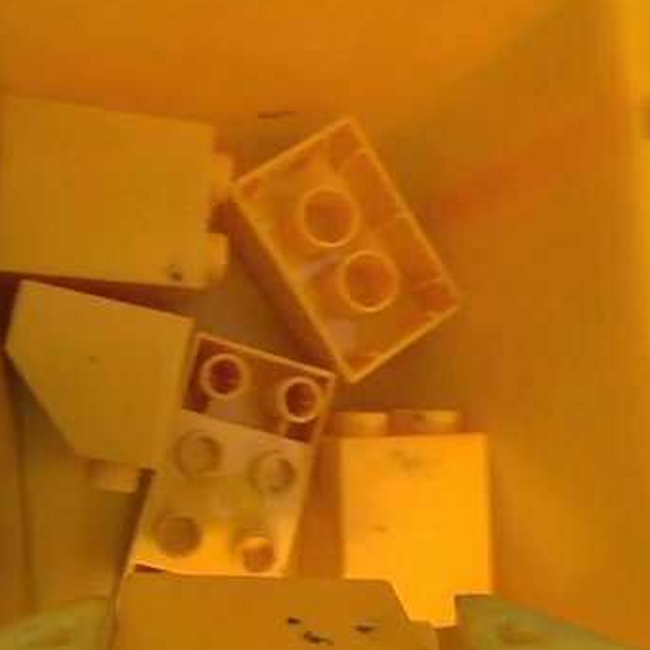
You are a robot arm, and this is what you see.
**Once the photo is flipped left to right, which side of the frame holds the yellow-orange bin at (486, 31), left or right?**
Left

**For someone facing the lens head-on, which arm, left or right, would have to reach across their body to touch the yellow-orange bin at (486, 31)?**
Right

